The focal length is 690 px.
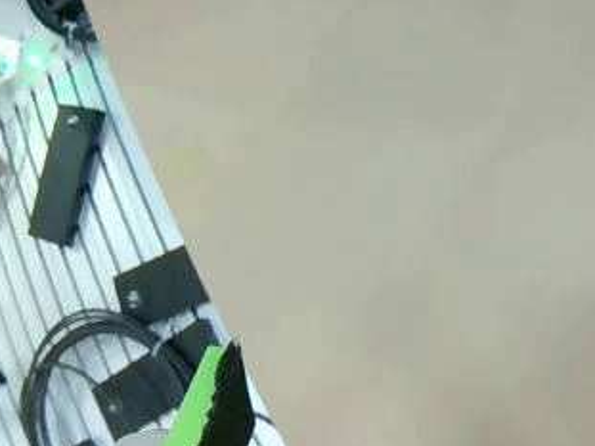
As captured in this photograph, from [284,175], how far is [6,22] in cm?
48.2

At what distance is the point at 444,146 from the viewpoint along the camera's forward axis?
0.432 m

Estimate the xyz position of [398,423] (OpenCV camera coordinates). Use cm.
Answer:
(6.1, 12.7, 42.2)

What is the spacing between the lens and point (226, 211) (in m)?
0.491

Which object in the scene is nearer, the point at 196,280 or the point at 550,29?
the point at 550,29

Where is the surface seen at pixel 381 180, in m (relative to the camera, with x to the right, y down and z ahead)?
(0.054, -0.027, 0.447)

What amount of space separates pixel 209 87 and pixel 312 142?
3.87 inches

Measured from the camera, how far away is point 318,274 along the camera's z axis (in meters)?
0.456

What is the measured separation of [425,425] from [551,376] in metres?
0.084

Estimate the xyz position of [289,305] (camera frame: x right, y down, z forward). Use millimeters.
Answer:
(-6, 55, 462)

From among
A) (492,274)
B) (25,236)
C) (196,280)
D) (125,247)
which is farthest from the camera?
(25,236)

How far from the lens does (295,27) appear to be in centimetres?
48.8

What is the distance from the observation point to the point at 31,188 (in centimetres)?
77.2

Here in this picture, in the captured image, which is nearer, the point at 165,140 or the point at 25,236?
the point at 165,140

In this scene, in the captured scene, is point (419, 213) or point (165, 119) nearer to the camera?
point (419, 213)

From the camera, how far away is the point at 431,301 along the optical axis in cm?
42.3

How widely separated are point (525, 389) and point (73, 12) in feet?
2.094

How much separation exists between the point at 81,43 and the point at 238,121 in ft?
1.210

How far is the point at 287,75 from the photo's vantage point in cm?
48.5

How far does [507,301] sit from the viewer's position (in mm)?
404

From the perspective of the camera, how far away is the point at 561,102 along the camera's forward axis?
1.328 feet

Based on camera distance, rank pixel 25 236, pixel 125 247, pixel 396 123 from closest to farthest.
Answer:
1. pixel 396 123
2. pixel 125 247
3. pixel 25 236

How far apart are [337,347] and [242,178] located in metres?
0.135
